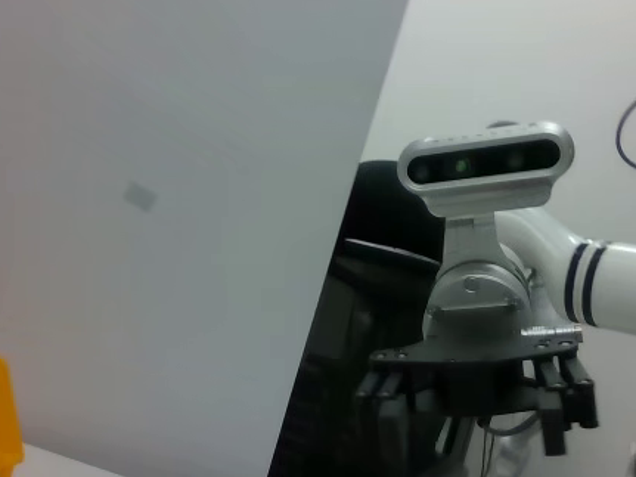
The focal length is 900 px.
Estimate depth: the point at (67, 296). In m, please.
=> 0.896
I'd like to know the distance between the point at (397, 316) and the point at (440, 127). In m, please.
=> 0.711
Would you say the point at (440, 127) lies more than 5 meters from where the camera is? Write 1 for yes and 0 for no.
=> 0
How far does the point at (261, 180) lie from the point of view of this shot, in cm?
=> 90.2
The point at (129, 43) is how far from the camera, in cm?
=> 89.4
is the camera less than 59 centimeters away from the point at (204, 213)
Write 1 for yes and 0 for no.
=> 0
